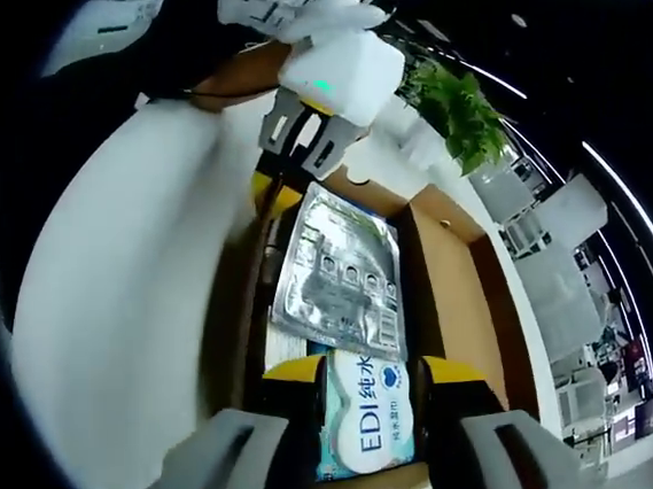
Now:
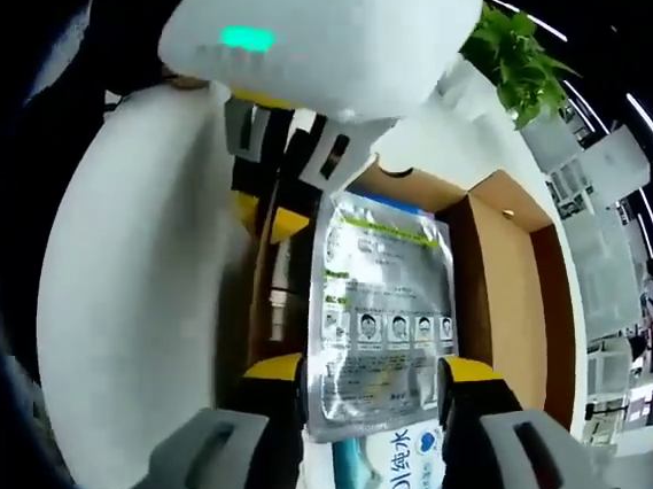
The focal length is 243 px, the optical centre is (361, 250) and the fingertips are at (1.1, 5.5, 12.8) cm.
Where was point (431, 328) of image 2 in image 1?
[377, 285]
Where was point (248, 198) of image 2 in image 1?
[265, 177]
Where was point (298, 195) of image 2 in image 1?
[297, 179]
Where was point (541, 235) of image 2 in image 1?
[478, 246]
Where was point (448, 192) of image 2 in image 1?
[395, 201]
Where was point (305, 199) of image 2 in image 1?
[301, 182]
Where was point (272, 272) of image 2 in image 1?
[269, 235]
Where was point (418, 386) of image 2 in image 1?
[366, 323]
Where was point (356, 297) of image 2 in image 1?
[322, 244]
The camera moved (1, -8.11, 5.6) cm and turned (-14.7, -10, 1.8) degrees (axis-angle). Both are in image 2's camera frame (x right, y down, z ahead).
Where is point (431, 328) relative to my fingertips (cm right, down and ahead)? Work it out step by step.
In image 1: (377, 285)
Lens distortion: small
Corrected for the turn = (377, 285) rotated by (14.7, 10, -1.8) degrees = (421, 221)
Disparity in y = 221 - 328 = -107 px
Pixels from centre = 221 - 250 = -29 px
Depth = (focal length * move down - pixels from centre * move ahead) / disparity = (243 * (-8.11) - (-29) * 5.6) / (-107) = (-1970.73 - (-162.4)) / (-107) = -1808.33 / (-107) = 16.9 cm
Right of the camera ≈ 5.2 cm
Down from the camera ≈ 5.8 cm
Offset = (right, down, depth) - fingertips = (5.2, 5.8, 16.9) - (1.1, 5.5, 12.8) = (4.1, 0.3, 4.1) cm
Between the fingers? no
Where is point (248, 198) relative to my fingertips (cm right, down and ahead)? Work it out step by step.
In image 1: (265, 177)
Lens distortion: small
Corrected for the turn = (265, 177) rotated by (14.7, 10, -1.8) degrees = (300, 111)
Disparity in y = 111 - 198 = -87 px
Pixels from centre = 111 - 250 = -139 px
Depth = (focal length * move down - pixels from centre * move ahead) / disparity = (243 * (-8.11) - (-139) * 5.6) / (-87) = (-1970.73 - (-778.4)) / (-87) = -1192.33 / (-87) = 13.7 cm
Right of the camera ≈ -7.0 cm
Down from the camera ≈ -3.3 cm
Offset = (right, down, depth) - fingertips = (-7.0, -3.3, 13.7) - (1.1, 5.5, 12.8) = (-8.1, -8.8, 0.9) cm
Between the fingers? no
